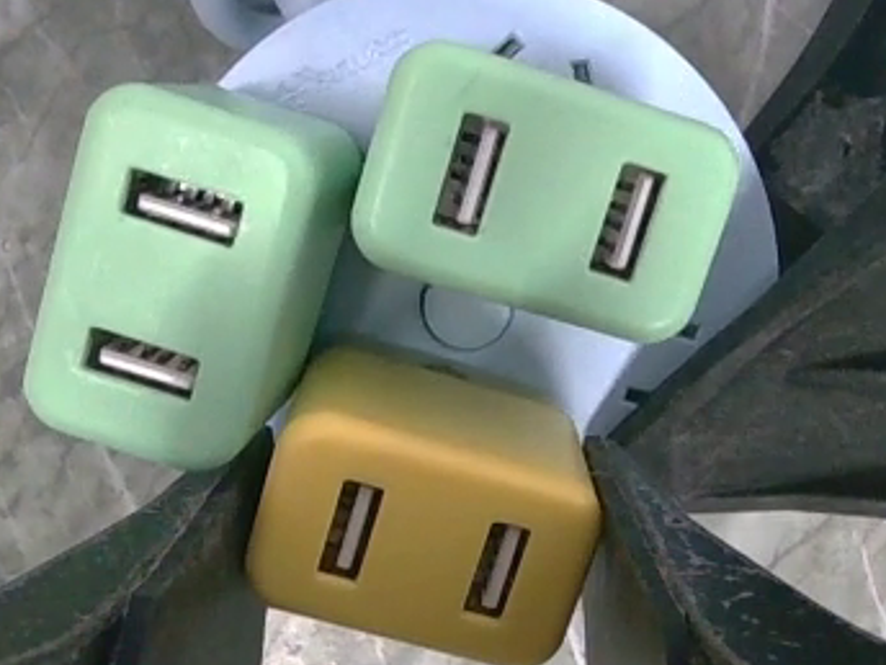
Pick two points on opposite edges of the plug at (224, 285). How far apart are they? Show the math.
True size ~ 3.0 cm
Opposite edges: (58, 240), (317, 310)
Apparent size = sqrt((317 - 58)**2 + (310 - 240)**2) = 268 px
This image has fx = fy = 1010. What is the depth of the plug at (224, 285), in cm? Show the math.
Depth = focal length * true size / apparent size = 1010 * 3.0 / 268 = 11.3 cm
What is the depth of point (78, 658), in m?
0.071
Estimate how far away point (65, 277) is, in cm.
10.8
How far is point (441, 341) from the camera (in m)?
0.147
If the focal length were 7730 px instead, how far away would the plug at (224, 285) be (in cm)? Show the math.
Depth = focal length * true size / apparent size = 7730 * 3.0 / 268 = 86.5 cm
